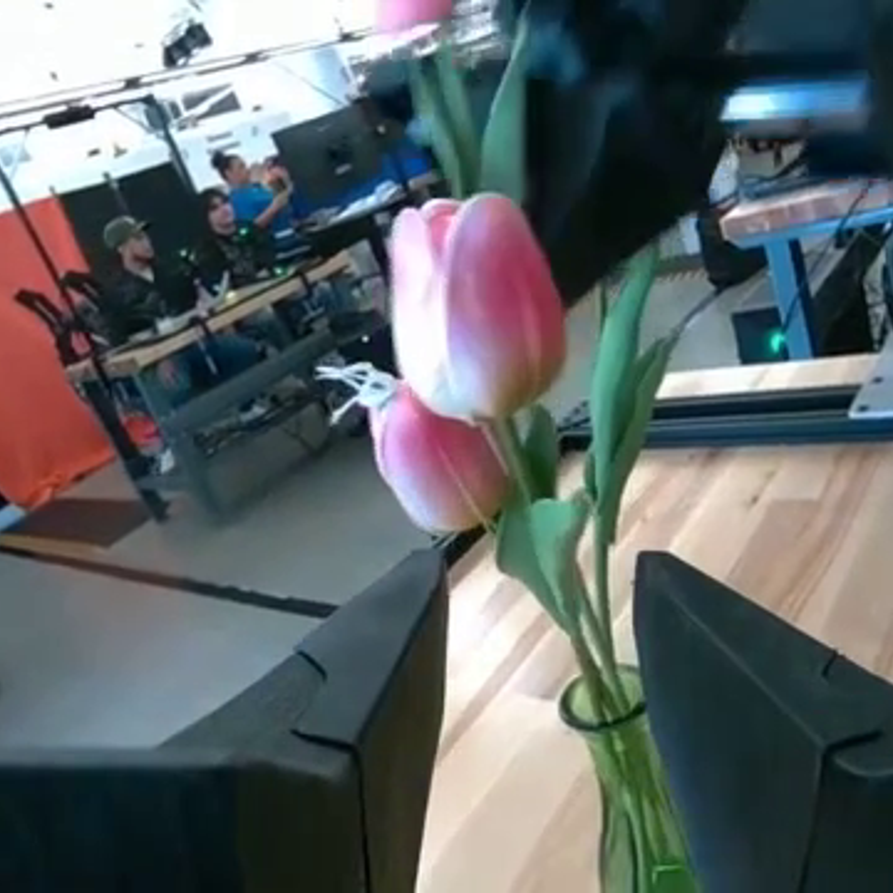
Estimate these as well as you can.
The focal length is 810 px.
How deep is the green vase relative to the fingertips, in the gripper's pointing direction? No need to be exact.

14 cm.

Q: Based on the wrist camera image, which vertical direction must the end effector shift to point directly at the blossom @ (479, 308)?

Up.

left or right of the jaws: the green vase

Right.

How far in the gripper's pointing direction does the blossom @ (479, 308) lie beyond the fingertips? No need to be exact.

7 cm.

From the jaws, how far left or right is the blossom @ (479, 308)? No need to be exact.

Left by 1 cm.

